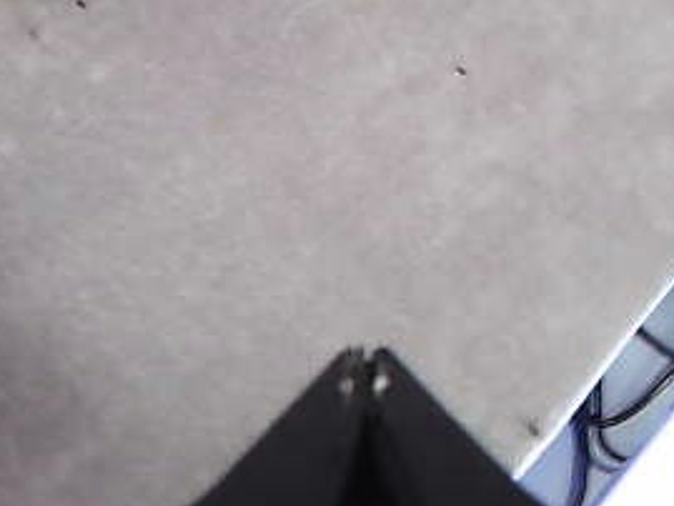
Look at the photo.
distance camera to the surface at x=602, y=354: 0.456 metres
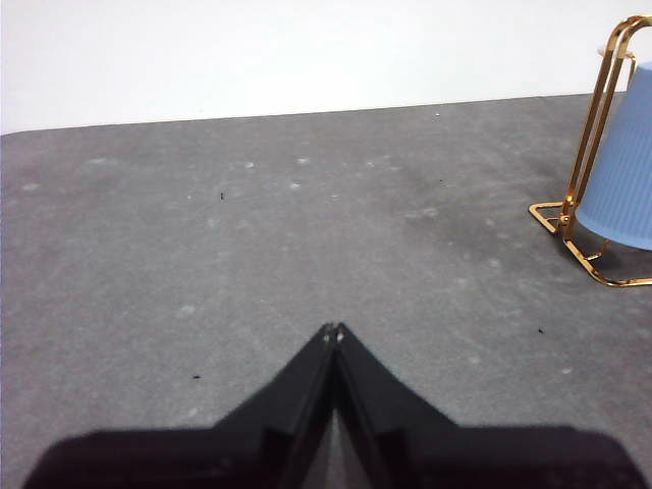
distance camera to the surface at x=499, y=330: 0.308 metres
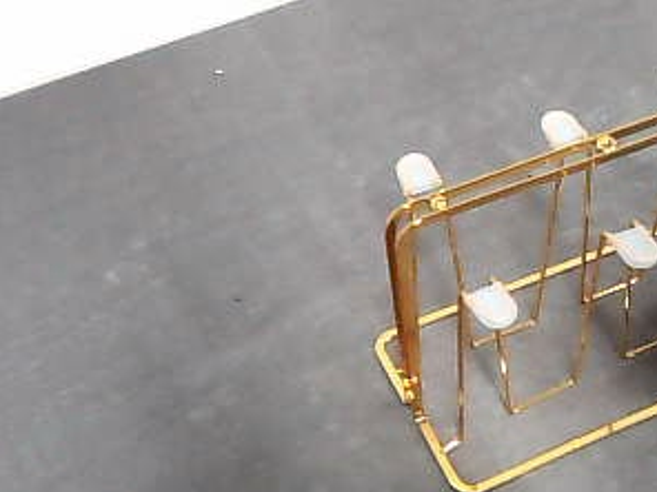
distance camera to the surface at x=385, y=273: 0.684 metres
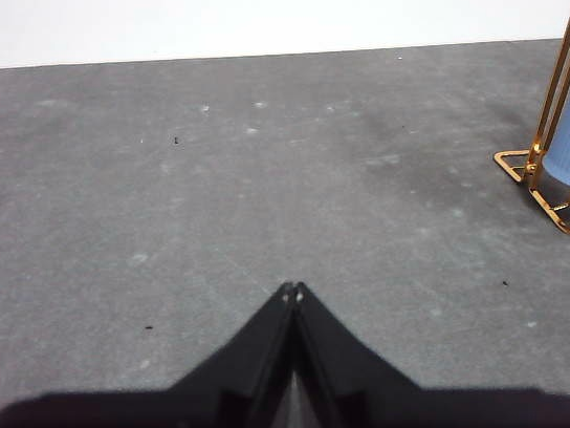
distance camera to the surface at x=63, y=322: 0.285 metres
